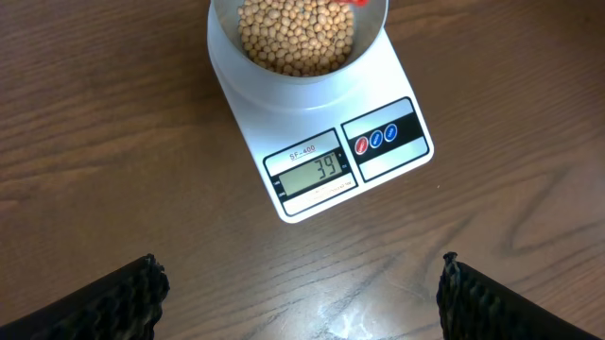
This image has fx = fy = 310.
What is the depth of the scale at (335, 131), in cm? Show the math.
Actual size: about 15.0 cm
Edges: (237, 121), (394, 52)
Size in pixels = sqrt((394 - 237)^2 + (121 - 52)^2) = 171 px
Depth = focal length * actual size / size in pixels = 310 * 15.0 / 171 = 27.2 cm
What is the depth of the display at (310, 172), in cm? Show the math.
Actual size: about 5.1 cm
Edges: (283, 185), (338, 161)
Size in pixels = sqrt((338 - 283)^2 + (185 - 161)^2) = 60 px
Depth = focal length * actual size / size in pixels = 310 * 5.1 / 60 = 26.4 cm
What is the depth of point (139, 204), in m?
0.265
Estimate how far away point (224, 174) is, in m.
0.274
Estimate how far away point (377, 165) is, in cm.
26.9
